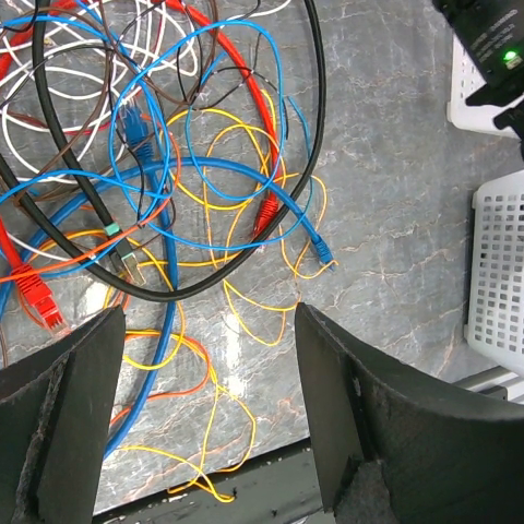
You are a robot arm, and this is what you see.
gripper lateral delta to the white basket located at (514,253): Right by 0.31 meters.
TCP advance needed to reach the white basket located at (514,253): 0.20 meters.
